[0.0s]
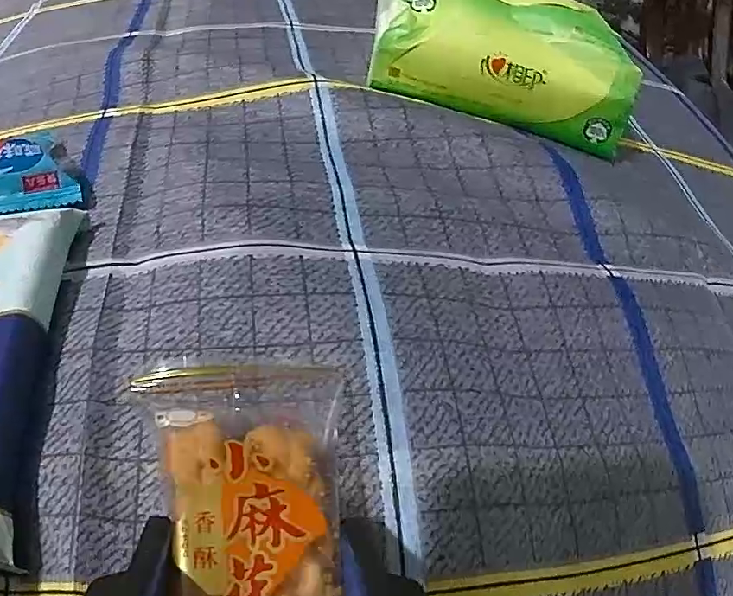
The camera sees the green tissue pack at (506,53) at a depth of 23 cm.
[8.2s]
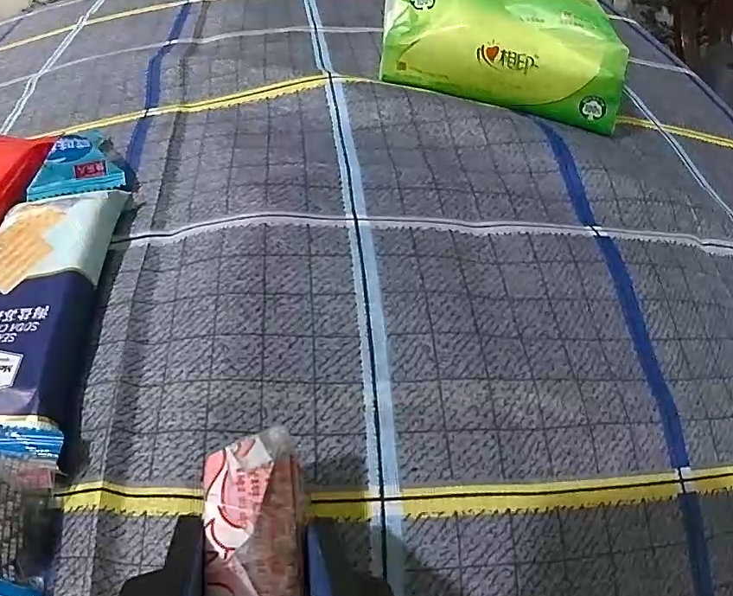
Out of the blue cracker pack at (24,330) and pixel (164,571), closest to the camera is pixel (164,571).
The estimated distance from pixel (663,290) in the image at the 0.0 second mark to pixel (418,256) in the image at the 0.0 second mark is 11 cm.
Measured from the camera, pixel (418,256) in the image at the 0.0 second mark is 19 cm away.
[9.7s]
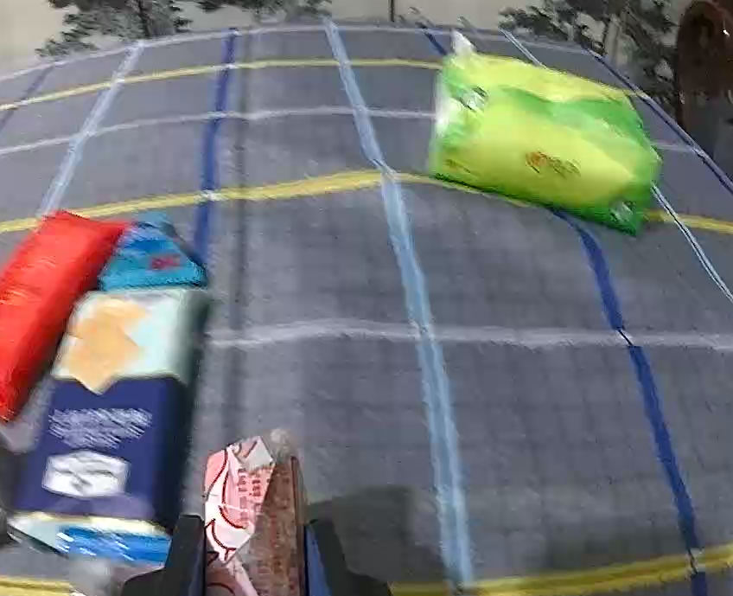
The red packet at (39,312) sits 20 cm from the camera.
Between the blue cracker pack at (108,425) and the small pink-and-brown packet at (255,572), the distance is 10 cm.
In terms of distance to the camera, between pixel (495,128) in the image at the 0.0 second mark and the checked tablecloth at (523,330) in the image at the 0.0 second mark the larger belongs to pixel (495,128) in the image at the 0.0 second mark.
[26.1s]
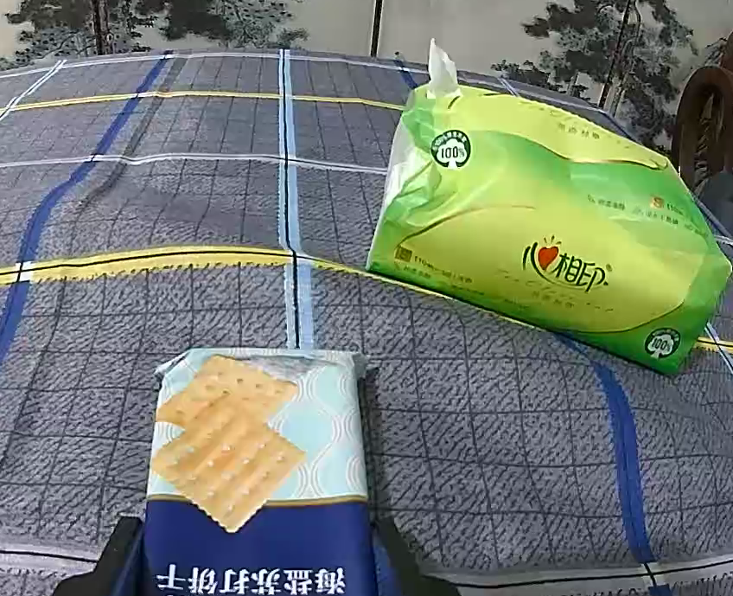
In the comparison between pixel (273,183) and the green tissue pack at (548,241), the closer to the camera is the green tissue pack at (548,241).
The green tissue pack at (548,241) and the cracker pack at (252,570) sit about 14 cm from each other.
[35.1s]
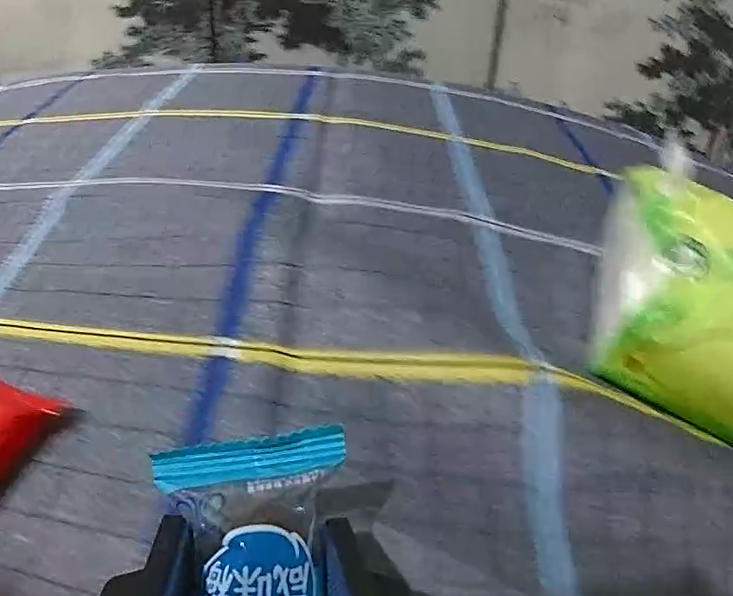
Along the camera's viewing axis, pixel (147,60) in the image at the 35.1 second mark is 84 cm out.
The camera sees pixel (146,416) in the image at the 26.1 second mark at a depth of 14 cm.
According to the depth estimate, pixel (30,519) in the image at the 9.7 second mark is 14 cm from the camera.
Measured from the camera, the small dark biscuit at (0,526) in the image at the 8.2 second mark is 11 cm away.
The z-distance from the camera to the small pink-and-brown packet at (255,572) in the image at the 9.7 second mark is 10 cm.
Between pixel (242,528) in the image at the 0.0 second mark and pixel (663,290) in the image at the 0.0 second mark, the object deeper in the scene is pixel (663,290) in the image at the 0.0 second mark.
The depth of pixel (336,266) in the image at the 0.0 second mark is 18 cm.
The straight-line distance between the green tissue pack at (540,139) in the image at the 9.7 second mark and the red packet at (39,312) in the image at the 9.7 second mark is 27 cm.
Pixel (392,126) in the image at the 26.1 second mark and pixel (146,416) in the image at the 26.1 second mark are 25 cm apart.
